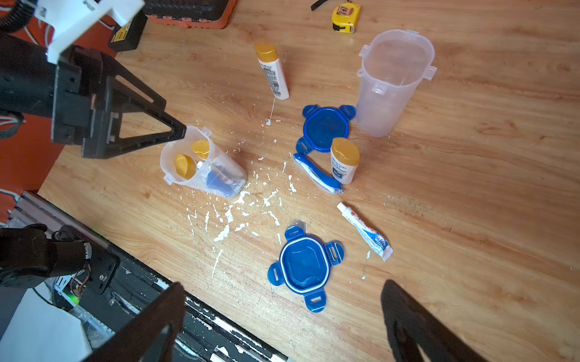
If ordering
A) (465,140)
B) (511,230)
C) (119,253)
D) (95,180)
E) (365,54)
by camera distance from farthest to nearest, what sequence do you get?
1. (95,180)
2. (119,253)
3. (465,140)
4. (511,230)
5. (365,54)

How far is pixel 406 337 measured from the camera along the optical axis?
8.1cm

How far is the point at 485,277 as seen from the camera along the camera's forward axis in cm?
28.2

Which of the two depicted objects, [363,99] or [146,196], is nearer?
[363,99]

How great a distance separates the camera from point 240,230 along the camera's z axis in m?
0.383

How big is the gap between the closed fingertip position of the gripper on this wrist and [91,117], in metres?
0.219

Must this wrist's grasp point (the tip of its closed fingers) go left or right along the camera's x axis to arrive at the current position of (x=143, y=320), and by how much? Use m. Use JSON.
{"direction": "left", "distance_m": 0.050}

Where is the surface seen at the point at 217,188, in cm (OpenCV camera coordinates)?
(-11.1, 1.9, 34.0)

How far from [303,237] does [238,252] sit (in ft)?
0.412

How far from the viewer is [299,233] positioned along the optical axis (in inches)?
13.69

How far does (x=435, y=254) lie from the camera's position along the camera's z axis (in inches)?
11.90

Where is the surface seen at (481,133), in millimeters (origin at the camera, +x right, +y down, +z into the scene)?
(323, -65, 330)

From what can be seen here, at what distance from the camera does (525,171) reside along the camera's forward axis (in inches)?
11.94

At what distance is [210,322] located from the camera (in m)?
0.356

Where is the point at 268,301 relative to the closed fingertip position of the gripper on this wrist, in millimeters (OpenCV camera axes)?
(-26, 145, 245)

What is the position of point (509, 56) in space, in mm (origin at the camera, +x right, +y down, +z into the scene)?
(391, -194, 350)

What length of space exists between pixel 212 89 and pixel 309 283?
0.448 metres

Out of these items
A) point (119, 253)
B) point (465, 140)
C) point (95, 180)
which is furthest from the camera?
point (95, 180)

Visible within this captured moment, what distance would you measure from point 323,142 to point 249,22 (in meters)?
0.375

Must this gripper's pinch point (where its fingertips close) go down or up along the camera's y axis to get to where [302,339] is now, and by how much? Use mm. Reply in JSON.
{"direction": "down", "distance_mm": 185}

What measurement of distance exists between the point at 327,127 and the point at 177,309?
357mm

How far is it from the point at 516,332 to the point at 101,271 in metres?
0.696

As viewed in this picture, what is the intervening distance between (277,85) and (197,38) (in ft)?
1.080

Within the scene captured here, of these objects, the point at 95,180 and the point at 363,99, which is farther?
the point at 95,180

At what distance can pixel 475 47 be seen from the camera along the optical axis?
0.369 metres

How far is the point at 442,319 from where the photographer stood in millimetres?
281
